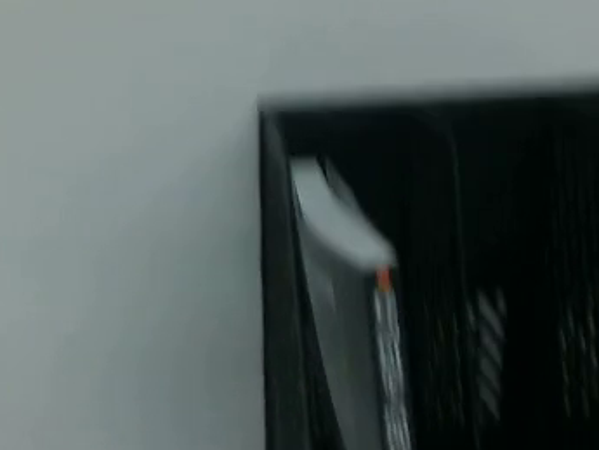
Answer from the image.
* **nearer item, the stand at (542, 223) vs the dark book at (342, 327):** The dark book
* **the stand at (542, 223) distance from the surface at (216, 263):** 19.2 centimetres
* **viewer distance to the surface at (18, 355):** 61.1 centimetres
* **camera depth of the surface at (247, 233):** 62.6 centimetres
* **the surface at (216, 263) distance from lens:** 62.6 centimetres
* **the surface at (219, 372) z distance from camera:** 64.2 centimetres
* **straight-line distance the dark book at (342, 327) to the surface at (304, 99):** 20.9 centimetres
